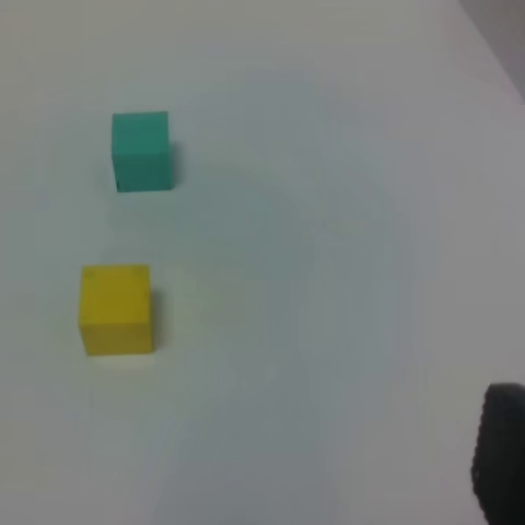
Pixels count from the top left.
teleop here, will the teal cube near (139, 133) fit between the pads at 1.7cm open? no
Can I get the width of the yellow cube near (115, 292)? Looks like 3.9cm.
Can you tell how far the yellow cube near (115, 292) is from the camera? I'd estimate 36.9cm.
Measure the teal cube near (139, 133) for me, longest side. 5.3cm, roughly.
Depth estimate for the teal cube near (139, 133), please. About 43.9cm.
